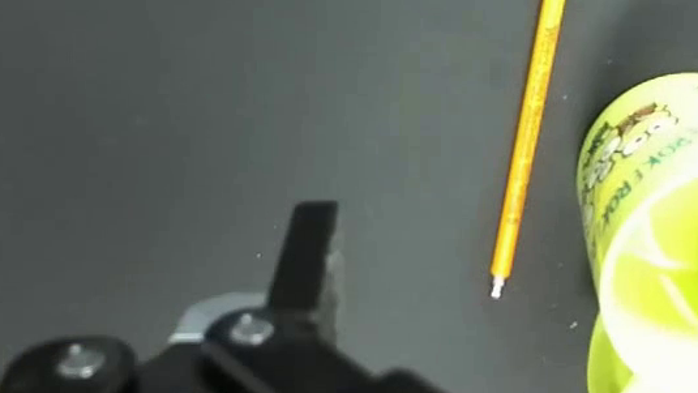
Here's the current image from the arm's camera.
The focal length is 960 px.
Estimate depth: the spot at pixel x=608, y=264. 29.1 centimetres
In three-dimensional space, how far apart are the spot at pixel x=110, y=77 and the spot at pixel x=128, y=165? 3.8 centimetres
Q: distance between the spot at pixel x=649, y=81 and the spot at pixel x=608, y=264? 10.2 centimetres
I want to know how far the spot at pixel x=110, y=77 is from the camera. 39.3 centimetres
